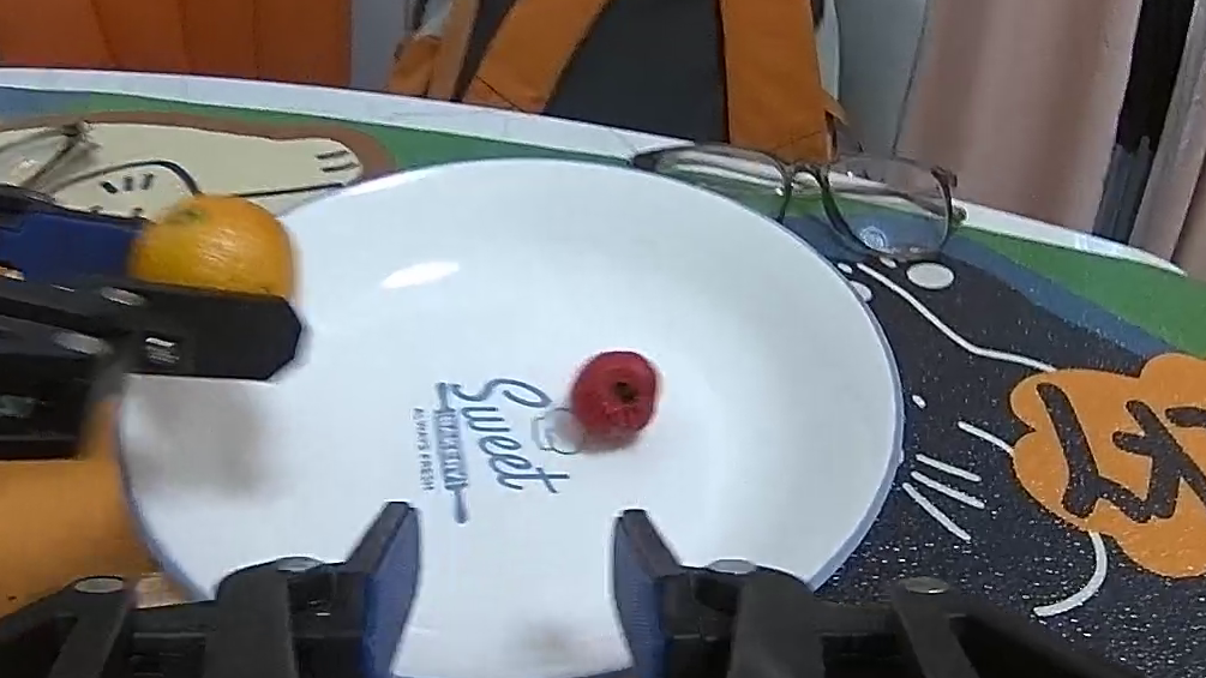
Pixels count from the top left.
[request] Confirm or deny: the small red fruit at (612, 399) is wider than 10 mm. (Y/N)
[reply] Y
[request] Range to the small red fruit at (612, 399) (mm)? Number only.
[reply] 242
